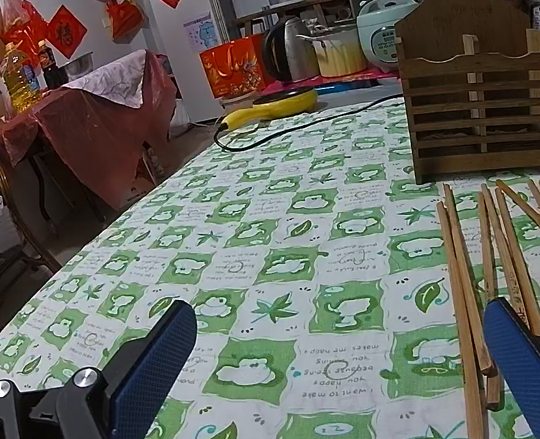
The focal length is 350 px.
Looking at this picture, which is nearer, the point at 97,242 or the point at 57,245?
the point at 97,242

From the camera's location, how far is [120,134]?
1628mm

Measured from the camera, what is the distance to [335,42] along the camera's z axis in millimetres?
953

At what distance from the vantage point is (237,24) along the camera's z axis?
7.838 ft

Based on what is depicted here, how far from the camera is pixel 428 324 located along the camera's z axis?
17.2cm

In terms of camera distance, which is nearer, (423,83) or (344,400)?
(344,400)

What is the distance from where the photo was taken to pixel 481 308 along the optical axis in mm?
168

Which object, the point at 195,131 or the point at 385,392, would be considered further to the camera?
the point at 195,131

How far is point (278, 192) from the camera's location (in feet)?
1.250

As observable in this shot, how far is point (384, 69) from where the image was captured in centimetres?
91.7

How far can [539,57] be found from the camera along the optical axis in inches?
8.55

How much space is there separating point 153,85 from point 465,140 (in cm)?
188.6

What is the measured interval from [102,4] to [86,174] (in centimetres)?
192.3

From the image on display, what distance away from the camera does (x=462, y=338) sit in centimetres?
15.3

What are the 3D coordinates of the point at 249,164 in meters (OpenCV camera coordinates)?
(-0.031, -0.078, 0.498)

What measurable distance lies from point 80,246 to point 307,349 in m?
1.875

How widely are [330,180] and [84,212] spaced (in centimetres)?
211.1

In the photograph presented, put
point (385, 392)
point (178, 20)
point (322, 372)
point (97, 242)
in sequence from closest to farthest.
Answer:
point (385, 392), point (322, 372), point (97, 242), point (178, 20)

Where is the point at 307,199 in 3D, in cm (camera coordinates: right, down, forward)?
(3.6, -1.9, 34.5)

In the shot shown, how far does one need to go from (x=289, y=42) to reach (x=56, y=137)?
101.2 cm

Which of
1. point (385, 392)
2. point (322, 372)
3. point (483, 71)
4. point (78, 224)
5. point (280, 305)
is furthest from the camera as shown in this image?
point (78, 224)

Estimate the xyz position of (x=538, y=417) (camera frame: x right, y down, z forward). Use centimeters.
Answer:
(6.1, 5.0, 5.7)

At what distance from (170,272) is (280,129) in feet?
1.353
